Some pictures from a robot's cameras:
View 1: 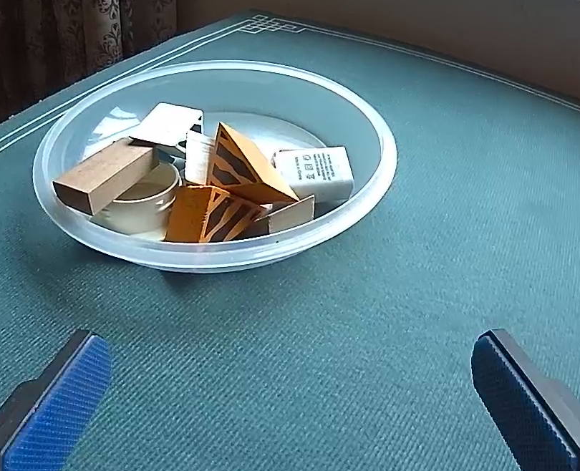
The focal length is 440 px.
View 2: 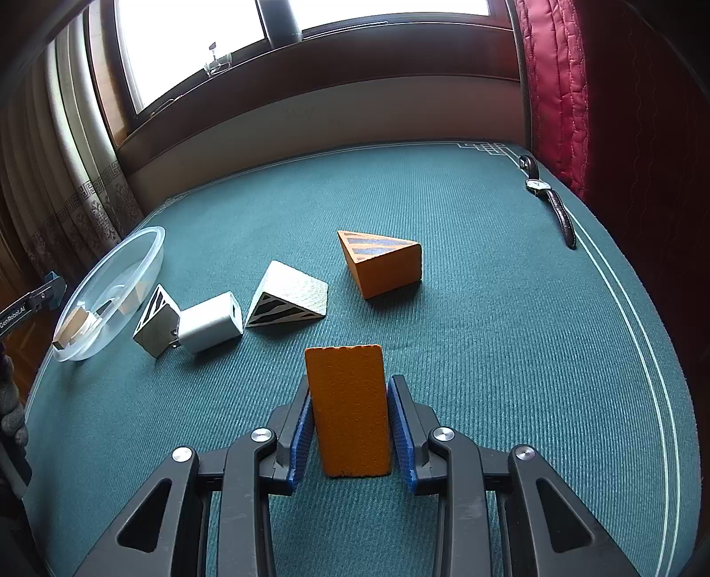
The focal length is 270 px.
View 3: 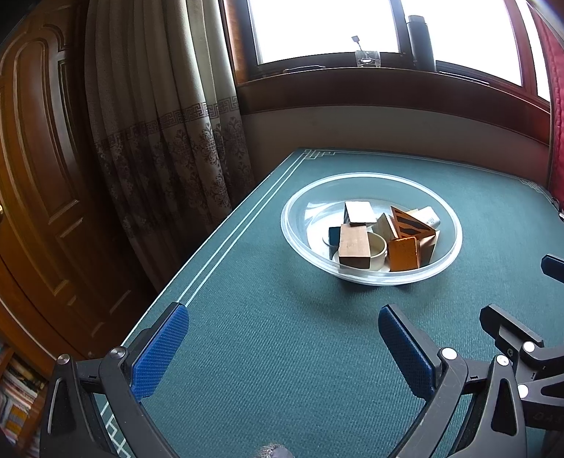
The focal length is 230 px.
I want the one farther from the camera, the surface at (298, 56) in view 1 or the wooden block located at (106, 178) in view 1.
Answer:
the surface at (298, 56) in view 1
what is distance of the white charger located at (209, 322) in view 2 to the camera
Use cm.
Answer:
approximately 15.3 cm
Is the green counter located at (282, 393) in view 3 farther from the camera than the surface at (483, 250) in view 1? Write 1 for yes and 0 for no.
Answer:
0
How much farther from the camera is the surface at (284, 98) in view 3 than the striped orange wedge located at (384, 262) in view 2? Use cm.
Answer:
43.8 cm
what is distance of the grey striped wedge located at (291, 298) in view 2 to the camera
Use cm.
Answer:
approximately 15.8 cm
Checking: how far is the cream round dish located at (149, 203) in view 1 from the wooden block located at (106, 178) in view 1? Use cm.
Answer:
approximately 2.6 cm
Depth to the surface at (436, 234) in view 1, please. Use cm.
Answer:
approximately 24.8 cm
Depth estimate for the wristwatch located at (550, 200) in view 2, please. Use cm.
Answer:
approximately 18.8 cm
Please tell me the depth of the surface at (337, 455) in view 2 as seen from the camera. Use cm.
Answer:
approximately 10.1 cm
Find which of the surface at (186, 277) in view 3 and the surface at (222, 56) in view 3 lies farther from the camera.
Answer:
the surface at (222, 56) in view 3
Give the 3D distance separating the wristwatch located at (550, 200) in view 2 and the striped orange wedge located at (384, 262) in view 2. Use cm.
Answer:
approximately 18.3 cm
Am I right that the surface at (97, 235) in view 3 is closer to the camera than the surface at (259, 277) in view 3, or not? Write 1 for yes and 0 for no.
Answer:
0
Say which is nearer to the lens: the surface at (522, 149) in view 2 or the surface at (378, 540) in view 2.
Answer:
the surface at (378, 540) in view 2
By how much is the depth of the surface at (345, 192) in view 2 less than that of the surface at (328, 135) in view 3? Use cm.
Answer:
32.6 cm
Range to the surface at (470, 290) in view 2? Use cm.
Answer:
approximately 15.8 cm
